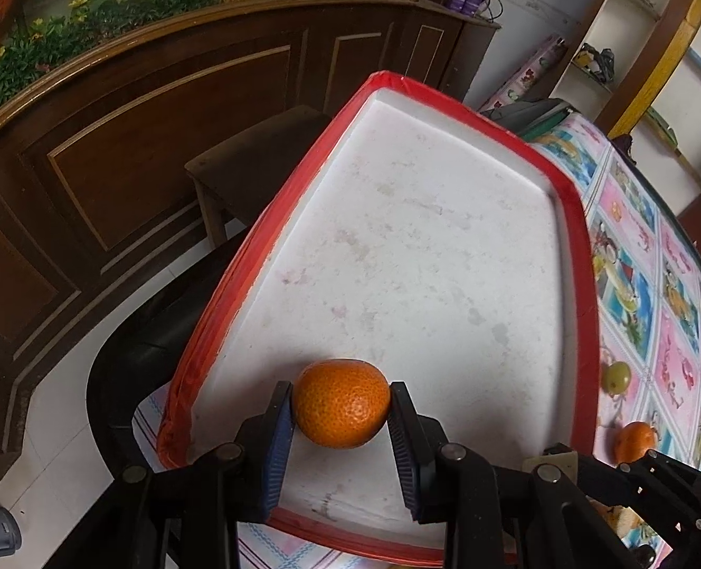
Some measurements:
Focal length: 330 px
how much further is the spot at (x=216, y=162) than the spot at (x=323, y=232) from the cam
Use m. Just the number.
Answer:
0.413
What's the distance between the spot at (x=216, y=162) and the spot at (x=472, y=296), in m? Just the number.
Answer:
0.585
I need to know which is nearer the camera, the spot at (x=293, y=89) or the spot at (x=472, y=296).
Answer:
spot at (x=472, y=296)
